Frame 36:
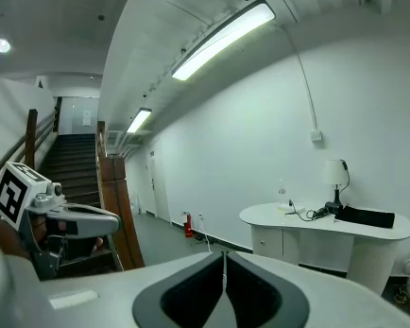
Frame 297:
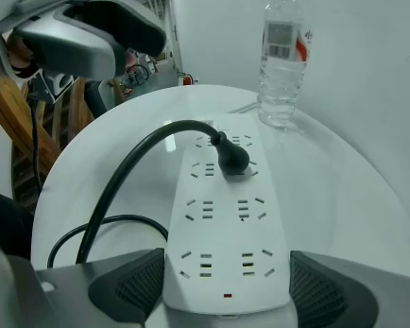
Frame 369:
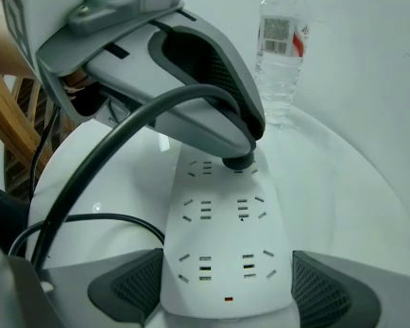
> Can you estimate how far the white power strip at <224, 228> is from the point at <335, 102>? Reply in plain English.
Roughly 0.3 meters in a straight line.
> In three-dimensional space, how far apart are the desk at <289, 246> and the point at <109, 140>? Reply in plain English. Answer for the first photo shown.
Roughly 4.8 meters in a straight line.
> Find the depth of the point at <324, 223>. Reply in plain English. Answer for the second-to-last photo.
That's 0.1 meters.
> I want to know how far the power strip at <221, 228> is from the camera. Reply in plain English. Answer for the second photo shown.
0.1 meters from the camera.
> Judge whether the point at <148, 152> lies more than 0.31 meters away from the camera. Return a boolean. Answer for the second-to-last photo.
False
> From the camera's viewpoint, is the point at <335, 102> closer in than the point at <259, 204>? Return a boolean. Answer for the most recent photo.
False
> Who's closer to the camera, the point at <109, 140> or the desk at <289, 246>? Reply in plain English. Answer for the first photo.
The desk at <289, 246>, it seems.
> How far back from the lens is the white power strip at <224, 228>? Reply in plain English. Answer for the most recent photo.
Its depth is about 0.1 meters.
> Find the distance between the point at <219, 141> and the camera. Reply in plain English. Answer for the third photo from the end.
Looks like 1.9 meters.
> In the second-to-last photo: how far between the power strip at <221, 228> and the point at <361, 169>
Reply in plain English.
Around 0.2 meters.
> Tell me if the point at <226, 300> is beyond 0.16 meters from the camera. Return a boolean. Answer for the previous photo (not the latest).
False
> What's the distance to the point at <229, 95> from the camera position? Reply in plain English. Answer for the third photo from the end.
Approximately 1.7 meters.
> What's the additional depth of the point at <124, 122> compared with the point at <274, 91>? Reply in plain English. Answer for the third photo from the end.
Roughly 2.1 meters.
